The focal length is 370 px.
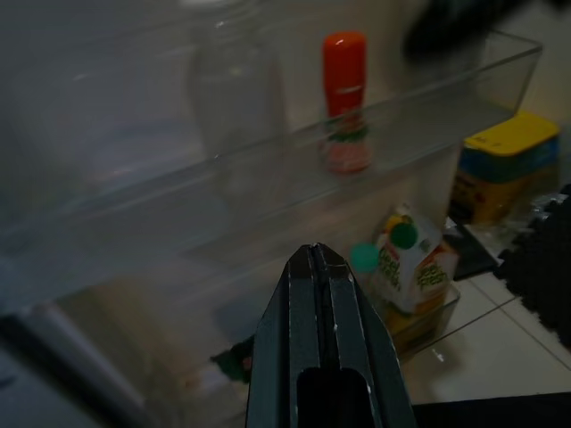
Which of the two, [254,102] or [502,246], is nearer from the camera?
[254,102]

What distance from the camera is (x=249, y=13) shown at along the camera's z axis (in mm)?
179

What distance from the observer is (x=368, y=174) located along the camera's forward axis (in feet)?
0.87

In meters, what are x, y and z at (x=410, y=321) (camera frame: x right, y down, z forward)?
(0.152, 0.137, 0.455)

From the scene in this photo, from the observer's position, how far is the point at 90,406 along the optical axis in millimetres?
405

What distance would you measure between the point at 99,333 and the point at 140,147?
0.623 ft

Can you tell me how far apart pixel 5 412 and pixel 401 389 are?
465 millimetres

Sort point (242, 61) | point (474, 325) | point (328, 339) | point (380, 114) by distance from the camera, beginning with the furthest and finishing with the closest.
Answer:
point (474, 325)
point (380, 114)
point (242, 61)
point (328, 339)

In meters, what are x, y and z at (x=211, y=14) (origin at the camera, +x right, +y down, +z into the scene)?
(-0.038, -0.095, 0.170)

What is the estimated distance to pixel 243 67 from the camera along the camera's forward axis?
0.19 metres

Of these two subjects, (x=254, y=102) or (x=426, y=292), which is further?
(x=426, y=292)

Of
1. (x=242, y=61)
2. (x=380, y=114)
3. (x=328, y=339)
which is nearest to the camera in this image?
(x=328, y=339)

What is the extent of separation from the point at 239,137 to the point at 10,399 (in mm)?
374

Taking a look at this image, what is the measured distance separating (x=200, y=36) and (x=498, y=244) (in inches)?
39.73

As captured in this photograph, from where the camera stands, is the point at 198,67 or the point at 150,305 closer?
the point at 198,67

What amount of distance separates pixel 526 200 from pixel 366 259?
2.661ft

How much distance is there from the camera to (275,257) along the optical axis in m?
0.43

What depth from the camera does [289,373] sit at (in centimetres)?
6.7

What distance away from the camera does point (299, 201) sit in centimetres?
25.2

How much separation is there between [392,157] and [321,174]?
0.201 ft

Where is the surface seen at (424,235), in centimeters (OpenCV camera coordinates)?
(14.8, 2.5, 40.1)

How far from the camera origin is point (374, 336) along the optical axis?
0.07m

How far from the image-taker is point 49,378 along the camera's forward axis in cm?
36.7
